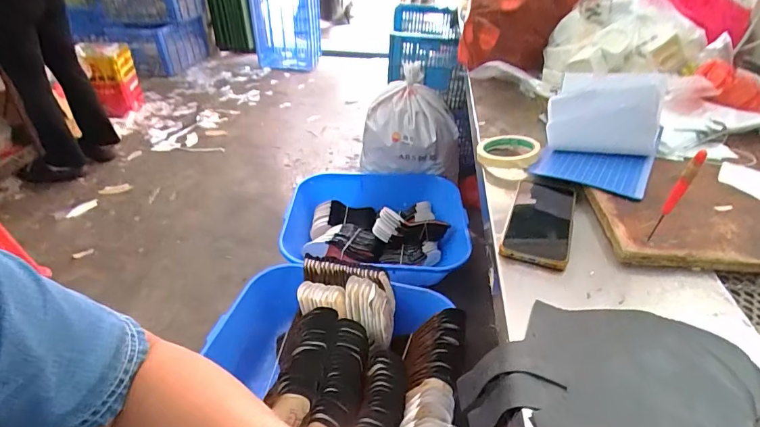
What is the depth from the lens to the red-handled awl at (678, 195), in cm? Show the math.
Opposite edges: (704, 148), (647, 240)
Actual size parallel to the image plane ≈ 11.3 cm
Size in pixels = √((704 - 647)² + (240 - 148)²) = 108 px
Focal length ≈ 420 px
Depth = focal length · actual size / size in pixels = 420 · 11.3 / 108 = 43.9 cm
